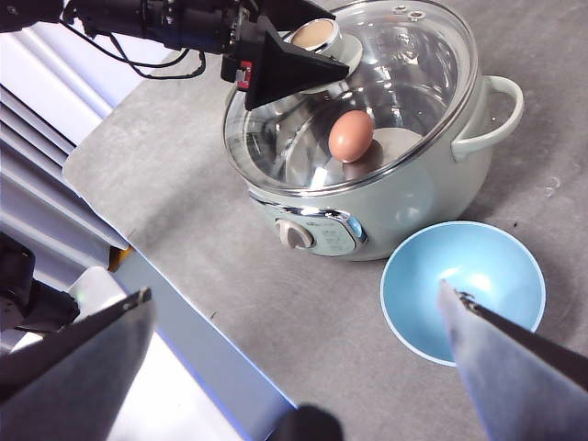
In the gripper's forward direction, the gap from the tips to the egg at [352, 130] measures 30.2 centimeters.
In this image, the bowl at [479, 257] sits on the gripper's right.
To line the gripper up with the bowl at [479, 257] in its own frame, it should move 15.4 centimeters to the right and 8.9 centimeters down.
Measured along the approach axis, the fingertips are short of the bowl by 20.8 centimeters.
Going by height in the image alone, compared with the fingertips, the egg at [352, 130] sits higher.
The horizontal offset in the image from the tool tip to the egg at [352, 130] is 5.2 centimeters to the right.
